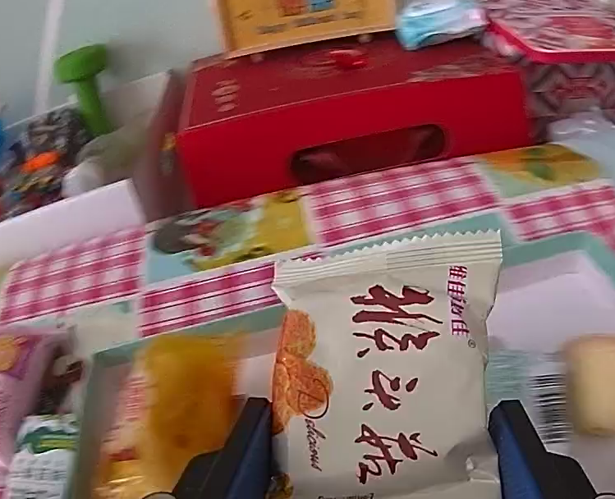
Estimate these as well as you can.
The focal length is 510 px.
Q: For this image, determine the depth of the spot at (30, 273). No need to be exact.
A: 14 in
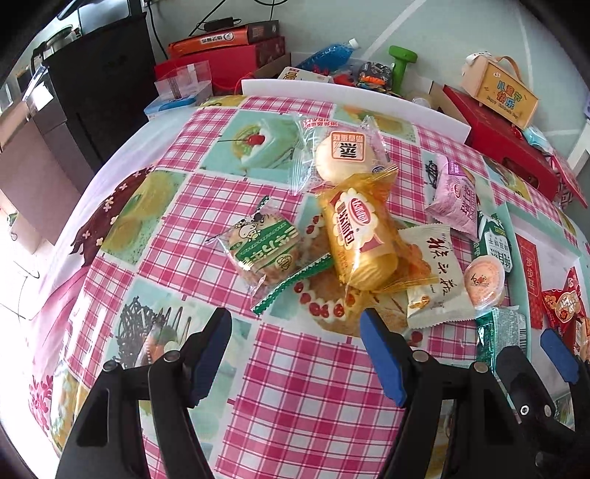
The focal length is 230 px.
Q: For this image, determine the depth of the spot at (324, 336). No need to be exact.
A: 6 in
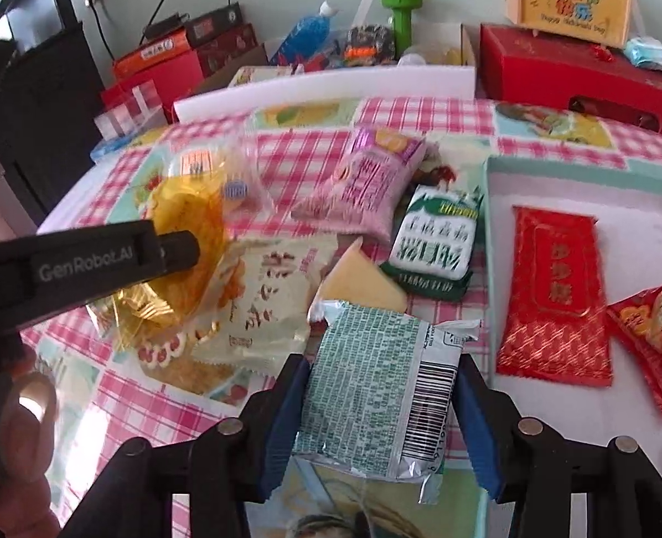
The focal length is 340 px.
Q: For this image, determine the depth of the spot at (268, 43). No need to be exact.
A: 24 in
